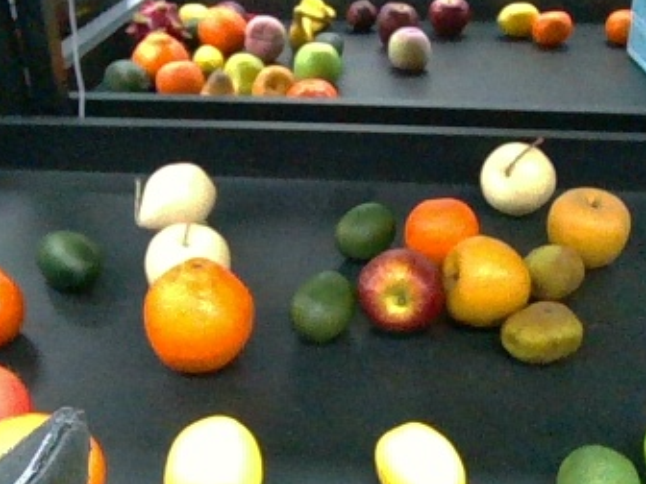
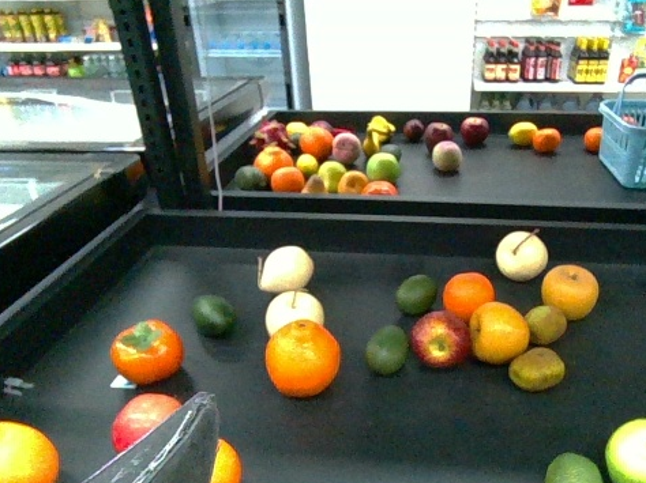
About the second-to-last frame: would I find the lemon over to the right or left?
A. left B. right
A. left
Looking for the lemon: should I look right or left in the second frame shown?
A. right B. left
A. right
